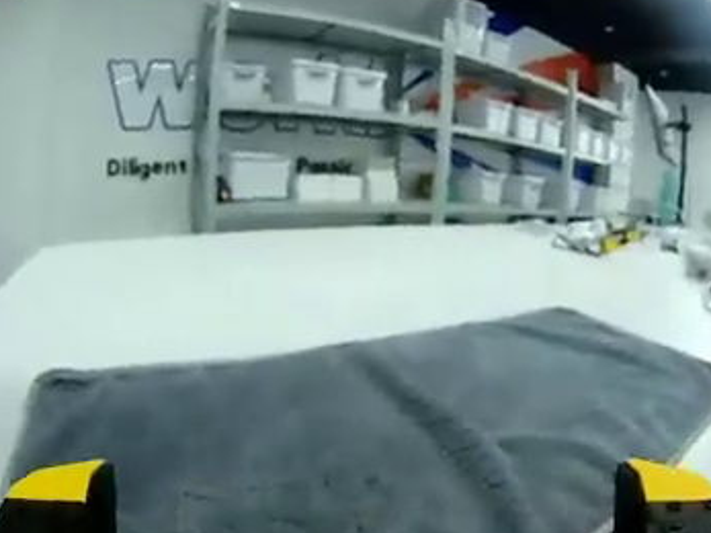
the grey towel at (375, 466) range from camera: 0.9 ft.
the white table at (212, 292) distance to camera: 2.1 ft.
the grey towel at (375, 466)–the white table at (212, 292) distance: 1.5 ft.
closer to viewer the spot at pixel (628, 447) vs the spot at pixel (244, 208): The spot at pixel (628, 447).
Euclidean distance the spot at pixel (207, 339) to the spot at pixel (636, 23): 15.4 ft.
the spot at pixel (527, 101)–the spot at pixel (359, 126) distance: 6.0 ft.
